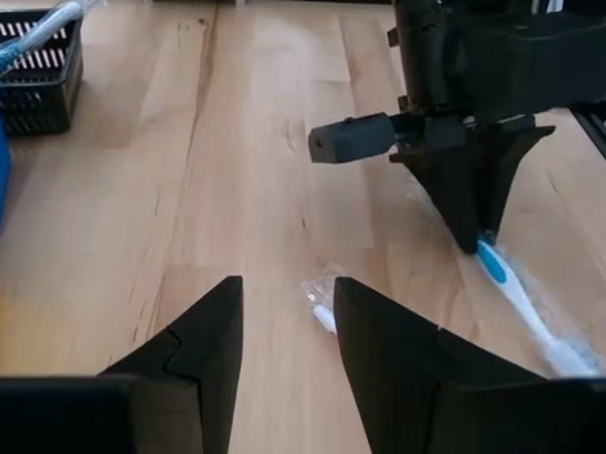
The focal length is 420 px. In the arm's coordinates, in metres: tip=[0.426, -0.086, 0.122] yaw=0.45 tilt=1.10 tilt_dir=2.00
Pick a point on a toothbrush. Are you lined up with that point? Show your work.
Toothbrush: at (571, 365)
Spot straight below the gripper: (263, 440)
Gap right in the image ≈ 0.169 m
Gap up in the image ≈ 0.038 m
Image right, in the arm's axes = (cos(yaw), sin(yaw)) = (cos(0.45), sin(0.45)) = (0.900, 0.435)
Image up, in the arm's axes = (-sin(yaw), cos(yaw)) = (-0.435, 0.900)
Move = gap right × image right + gap up × image up = 0.169 × (0.900, 0.435) + 0.038 × (-0.435, 0.900) = (0.136, 0.108) m
Goal = tip + move = (0.426, -0.086) + (0.136, 0.108) = (0.562, 0.022) m
Distance to move = √(0.136² + 0.108²) = 0.174 m
Lined up (within 0.02 m)? 0.174 ≥ 0.02, so no
